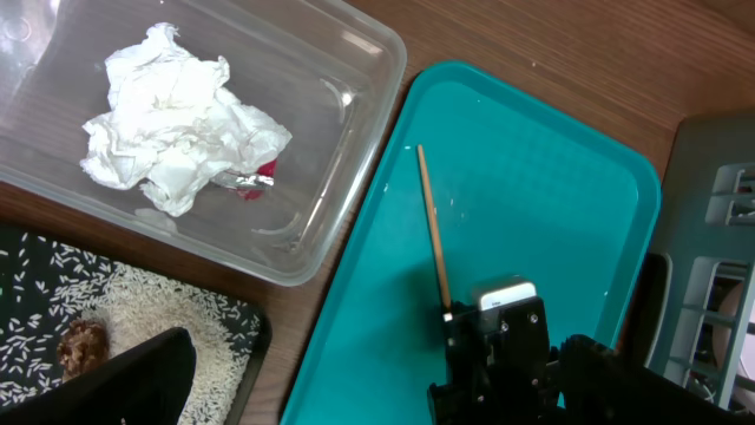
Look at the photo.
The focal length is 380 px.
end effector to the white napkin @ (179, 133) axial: 8 in.
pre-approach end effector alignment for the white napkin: Left 6 in / up 0 in.
